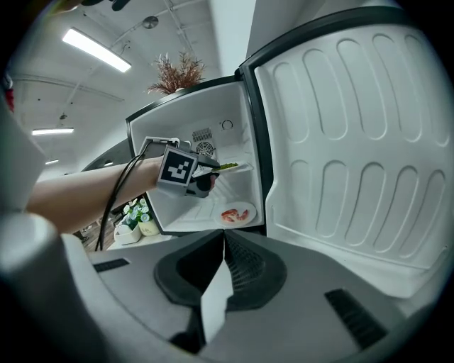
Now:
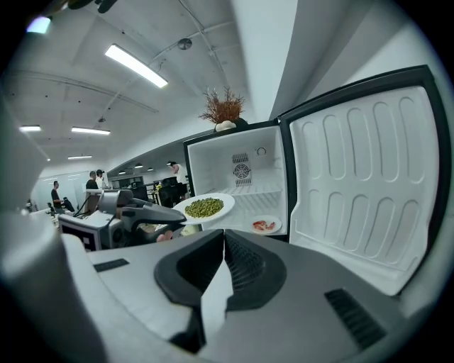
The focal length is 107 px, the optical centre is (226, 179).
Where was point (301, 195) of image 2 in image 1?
[278, 170]
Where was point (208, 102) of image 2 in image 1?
[159, 70]
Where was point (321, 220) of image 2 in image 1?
[311, 205]
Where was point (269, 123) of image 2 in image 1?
[229, 79]
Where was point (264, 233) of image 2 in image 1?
[237, 225]
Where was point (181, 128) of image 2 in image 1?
hidden
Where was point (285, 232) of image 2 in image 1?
[261, 223]
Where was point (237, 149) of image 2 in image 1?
[198, 124]
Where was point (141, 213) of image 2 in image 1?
moved
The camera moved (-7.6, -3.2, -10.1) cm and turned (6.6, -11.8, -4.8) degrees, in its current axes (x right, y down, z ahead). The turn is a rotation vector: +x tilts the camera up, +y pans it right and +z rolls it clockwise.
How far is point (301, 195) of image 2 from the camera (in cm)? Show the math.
Match in image 1: (278, 170)
Lens distortion: too large to triangulate
Depth by eye ~ 27.0 cm
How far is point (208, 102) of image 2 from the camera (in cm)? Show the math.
Match in image 1: (159, 70)
Lens distortion: too large to triangulate
Depth by eye ~ 47.1 cm
